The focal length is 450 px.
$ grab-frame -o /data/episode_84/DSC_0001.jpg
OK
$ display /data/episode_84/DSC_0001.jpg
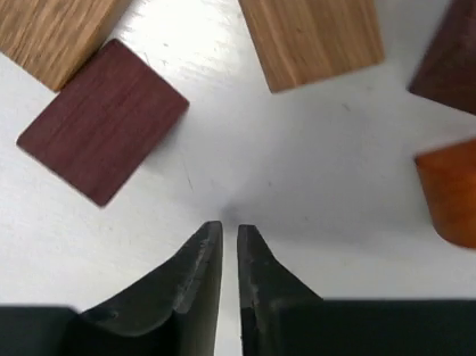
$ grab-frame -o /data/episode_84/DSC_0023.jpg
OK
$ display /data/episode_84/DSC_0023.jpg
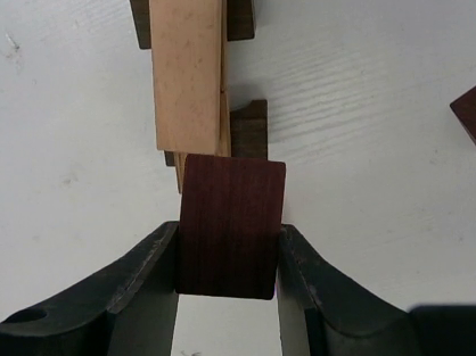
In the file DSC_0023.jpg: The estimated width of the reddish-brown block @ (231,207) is 1.2 in.
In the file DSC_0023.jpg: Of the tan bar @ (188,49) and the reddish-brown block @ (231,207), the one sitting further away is the tan bar.
